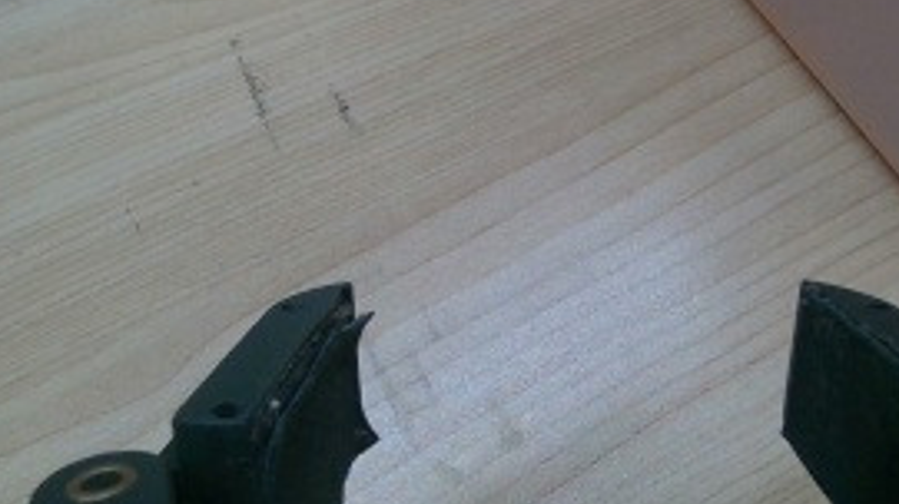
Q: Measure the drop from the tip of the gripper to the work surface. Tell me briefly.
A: I'd estimate 0.060 metres.
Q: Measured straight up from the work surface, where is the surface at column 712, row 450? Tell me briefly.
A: Its height is 0.000 metres.
